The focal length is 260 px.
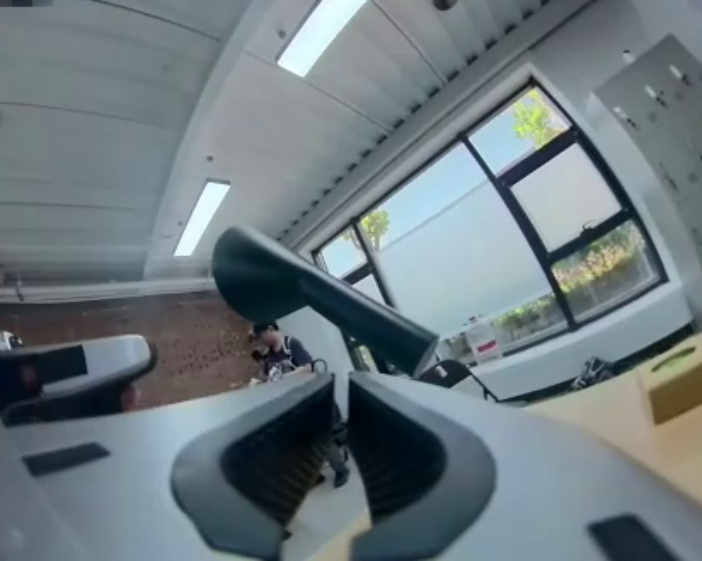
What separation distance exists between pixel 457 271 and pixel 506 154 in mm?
1264

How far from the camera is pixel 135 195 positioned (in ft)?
5.860

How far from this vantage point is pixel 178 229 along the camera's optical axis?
2503 millimetres

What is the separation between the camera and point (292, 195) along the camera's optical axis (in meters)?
2.802

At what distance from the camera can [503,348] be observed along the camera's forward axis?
2.305m

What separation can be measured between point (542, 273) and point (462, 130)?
159.9 cm

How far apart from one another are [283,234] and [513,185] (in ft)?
9.805

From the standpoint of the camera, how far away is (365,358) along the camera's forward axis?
135.05 inches

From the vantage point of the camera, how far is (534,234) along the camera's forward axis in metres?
2.024

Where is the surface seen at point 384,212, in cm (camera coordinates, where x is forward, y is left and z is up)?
(301.6, -40.8, 81.9)

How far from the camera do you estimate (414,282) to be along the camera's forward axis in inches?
112.54

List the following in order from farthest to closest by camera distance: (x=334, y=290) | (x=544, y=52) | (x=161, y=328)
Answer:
(x=161, y=328), (x=544, y=52), (x=334, y=290)

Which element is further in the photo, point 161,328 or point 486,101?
point 161,328

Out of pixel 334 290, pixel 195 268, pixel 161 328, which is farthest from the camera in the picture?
pixel 195 268

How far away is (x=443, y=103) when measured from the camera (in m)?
2.007

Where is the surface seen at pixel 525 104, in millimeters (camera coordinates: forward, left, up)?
(1859, -1713, 1627)

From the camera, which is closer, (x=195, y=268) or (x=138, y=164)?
(x=138, y=164)

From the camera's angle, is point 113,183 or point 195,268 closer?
point 113,183

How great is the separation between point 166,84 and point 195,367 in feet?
10.444

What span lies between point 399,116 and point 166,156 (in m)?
2.150

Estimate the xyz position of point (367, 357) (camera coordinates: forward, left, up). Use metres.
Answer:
(3.410, -0.218, -1.028)

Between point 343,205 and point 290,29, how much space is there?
203.3 cm

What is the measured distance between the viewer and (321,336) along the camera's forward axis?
3.545 m
